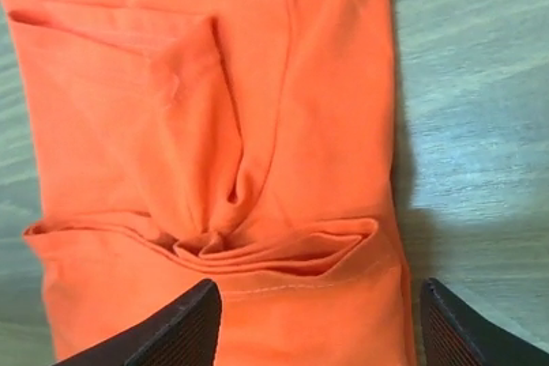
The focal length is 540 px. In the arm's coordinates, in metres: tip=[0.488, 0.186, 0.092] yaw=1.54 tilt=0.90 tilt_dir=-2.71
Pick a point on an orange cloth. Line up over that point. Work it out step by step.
Orange cloth: at (203, 40)
Going straight down, the gripper lands at: (398, 260)
Gap right in the picture: about -0.086 m
Gap up in the picture: about 0.089 m
Picture right, in the arm's axes = (cos(yaw), sin(yaw)) = (cos(1.54), sin(1.54)) = (0.031, 1.000)
Picture up, in the arm's axes = (-sin(yaw), cos(yaw)) = (-1.000, 0.031)
Move = gap right * picture right + gap up * picture up = -0.086 * (0.031, 1.000) + 0.089 * (-1.000, 0.031) = (-0.092, -0.083) m
Target = tip + move = (0.488, 0.186) + (-0.092, -0.083) = (0.396, 0.103) m
Length of the move = sqrt((-0.092)^2 + (-0.083)^2) = 0.124 m
Lined up already (within 0.02 m)? 0.124 >= 0.02, so no
